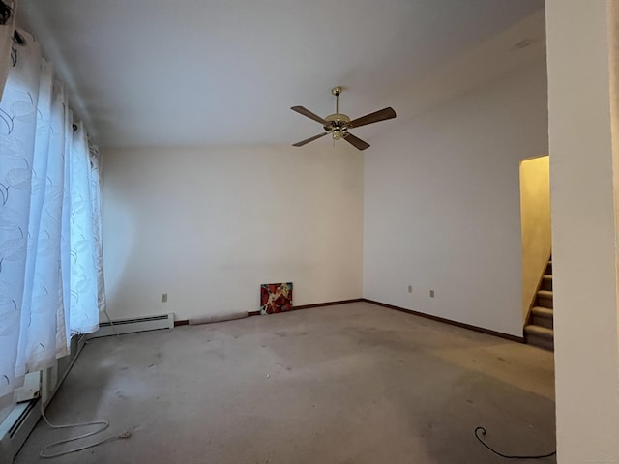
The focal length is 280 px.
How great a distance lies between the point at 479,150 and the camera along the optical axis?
140 inches

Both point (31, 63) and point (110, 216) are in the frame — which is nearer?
point (31, 63)

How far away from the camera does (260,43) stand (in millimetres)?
2018

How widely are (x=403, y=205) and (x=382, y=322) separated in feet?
6.30

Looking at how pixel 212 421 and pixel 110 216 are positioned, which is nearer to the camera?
pixel 212 421

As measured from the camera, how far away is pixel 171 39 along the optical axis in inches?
72.9

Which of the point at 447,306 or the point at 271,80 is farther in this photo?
the point at 447,306

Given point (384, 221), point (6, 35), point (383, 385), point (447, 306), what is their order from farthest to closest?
point (384, 221), point (447, 306), point (383, 385), point (6, 35)

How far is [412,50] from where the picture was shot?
2.49 meters

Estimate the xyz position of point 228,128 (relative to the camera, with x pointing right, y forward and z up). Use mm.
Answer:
(-1025, 3502, 1319)

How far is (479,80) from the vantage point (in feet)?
10.9

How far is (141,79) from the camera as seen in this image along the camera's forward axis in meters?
2.22

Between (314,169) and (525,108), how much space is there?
117 inches

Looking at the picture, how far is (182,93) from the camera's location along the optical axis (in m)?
2.51

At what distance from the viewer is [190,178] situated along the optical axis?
13.2 ft

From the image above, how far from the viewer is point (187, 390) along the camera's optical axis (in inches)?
84.0

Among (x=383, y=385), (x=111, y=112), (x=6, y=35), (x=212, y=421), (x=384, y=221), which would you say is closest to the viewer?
(x=6, y=35)

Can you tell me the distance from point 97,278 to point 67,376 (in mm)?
843

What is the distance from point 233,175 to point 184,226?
1.07 meters

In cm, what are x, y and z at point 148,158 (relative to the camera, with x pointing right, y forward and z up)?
(-222, 380, 102)

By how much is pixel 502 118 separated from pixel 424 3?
2.07 meters

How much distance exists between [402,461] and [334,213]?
398 centimetres

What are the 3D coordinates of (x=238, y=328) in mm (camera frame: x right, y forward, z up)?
(-951, 3691, -1287)
